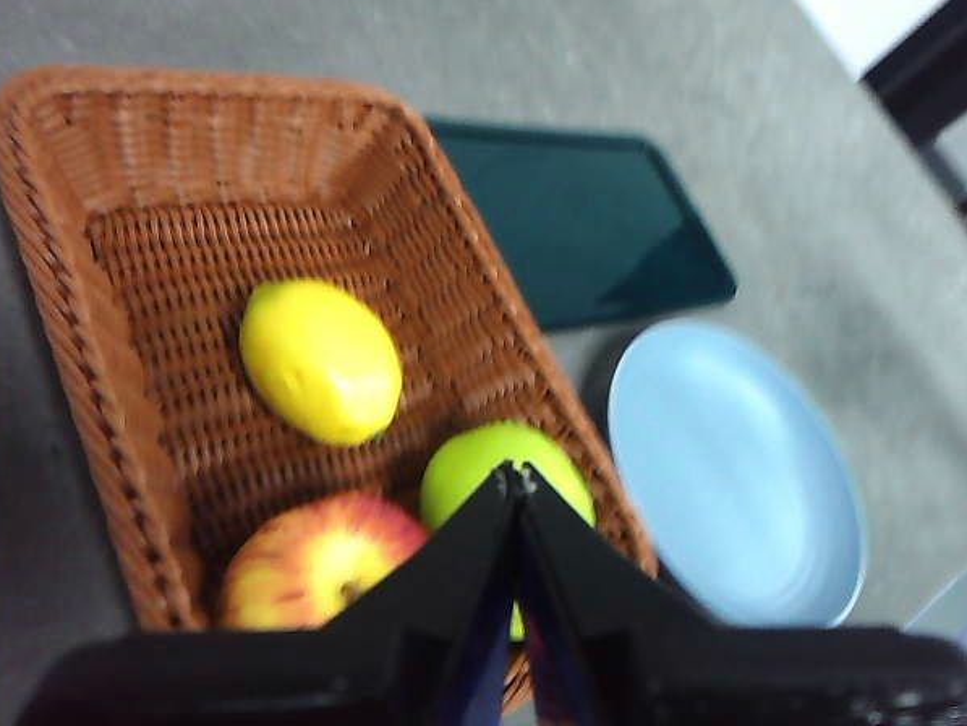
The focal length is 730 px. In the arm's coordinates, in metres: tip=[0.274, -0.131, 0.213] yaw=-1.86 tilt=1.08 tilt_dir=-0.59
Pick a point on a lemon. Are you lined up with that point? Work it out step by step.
Lemon: at (321, 358)
Spot straight below the gripper: (256, 699)
Error right in the picture ≈ -0.013 m (measured parallel to the ground, though from here the point appears right of the landing spot)
Error up in the picture ≈ 0.109 m
Picture right, in the arm's axes = (cos(yaw), sin(yaw)) = (cos(-1.86), sin(-1.86)) = (-0.285, -0.958)
Picture up, in the arm's axes = (-sin(yaw), cos(yaw)) = (0.958, -0.285)
Move = error right × picture right + error up × picture up = -0.013 × (-0.285, -0.958) + 0.109 × (0.958, -0.285) = (0.108, -0.019) m
Target = tip + move = (0.274, -0.131) + (0.108, -0.019) = (0.382, -0.150) m
Distance to move = √(0.108² + (-0.019)²) = 0.110 m
Lined up (within 0.02 m)? 0.110 ≥ 0.02, so no
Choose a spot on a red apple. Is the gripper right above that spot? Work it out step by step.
Red apple: at (318, 556)
Spot straight below the gripper: (256, 699)
Error right in the picture ≈ -0.004 m
Error up in the picture ≈ 0.028 m
Picture right, in the arm's axes = (cos(yaw), sin(yaw)) = (cos(-1.86), sin(-1.86)) = (-0.285, -0.958)
Picture up, in the arm's axes = (-sin(yaw), cos(yaw)) = (0.958, -0.285)
Move = error right × picture right + error up × picture up = -0.004 × (-0.285, -0.958) + 0.028 × (0.958, -0.285) = (0.028, -0.004) m
Target = tip + move = (0.274, -0.131) + (0.028, -0.004) = (0.302, -0.135) m
Distance to move = √(0.028² + (-0.004)²) = 0.028 m
Lined up (within 0.02 m)? 0.028 ≥ 0.02, so no
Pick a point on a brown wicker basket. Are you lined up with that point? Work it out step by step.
Brown wicker basket: at (166, 161)
Spot straight below the gripper: (256, 699)
Error right in the picture ≈ -0.093 m
Error up in the picture ≈ 0.212 m
Picture right, in the arm's axes = (cos(yaw), sin(yaw)) = (cos(-1.86), sin(-1.86)) = (-0.285, -0.958)
Picture up, in the arm's axes = (-sin(yaw), cos(yaw)) = (0.958, -0.285)
Move = error right × picture right + error up × picture up = -0.093 × (-0.285, -0.958) + 0.212 × (0.958, -0.285) = (0.230, 0.029) m
Target = tip + move = (0.274, -0.131) + (0.230, 0.029) = (0.504, -0.102) m
Distance to move = √(0.230² + 0.029²) = 0.232 m
Lined up (within 0.02 m)? 0.232 ≥ 0.02, so no
